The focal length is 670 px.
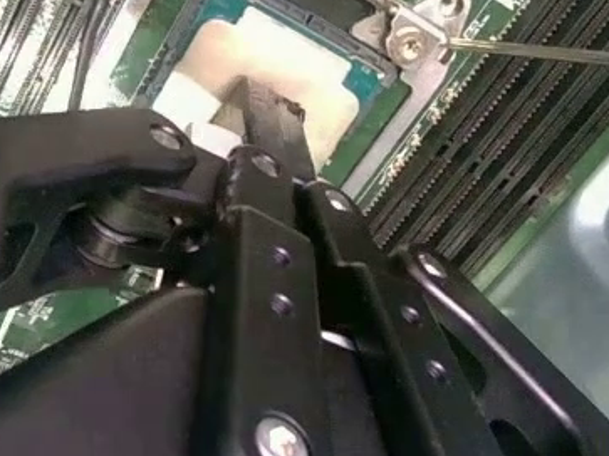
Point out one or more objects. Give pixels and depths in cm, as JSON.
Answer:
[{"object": "thin lever rod", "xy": [586, 56], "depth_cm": 12.2}]

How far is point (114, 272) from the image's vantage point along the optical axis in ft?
0.355

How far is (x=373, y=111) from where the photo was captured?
168 mm

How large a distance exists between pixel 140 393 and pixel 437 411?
35 millimetres

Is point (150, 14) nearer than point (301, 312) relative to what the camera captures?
No

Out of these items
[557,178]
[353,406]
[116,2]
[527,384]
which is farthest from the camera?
[557,178]

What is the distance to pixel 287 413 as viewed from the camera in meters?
0.068

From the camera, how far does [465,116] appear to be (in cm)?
17.3

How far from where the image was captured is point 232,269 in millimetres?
86

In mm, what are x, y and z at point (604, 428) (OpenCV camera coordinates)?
(43, 29, 106)

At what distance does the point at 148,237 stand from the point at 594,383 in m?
0.116

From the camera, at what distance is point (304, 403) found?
71mm

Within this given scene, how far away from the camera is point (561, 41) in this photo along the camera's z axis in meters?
0.167

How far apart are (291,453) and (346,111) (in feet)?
0.353

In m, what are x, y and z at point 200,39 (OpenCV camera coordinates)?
(-0.023, -0.042, 0.144)

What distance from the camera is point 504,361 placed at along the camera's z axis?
0.111 meters

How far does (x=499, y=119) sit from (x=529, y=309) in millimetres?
55

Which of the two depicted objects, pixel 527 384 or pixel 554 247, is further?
pixel 554 247
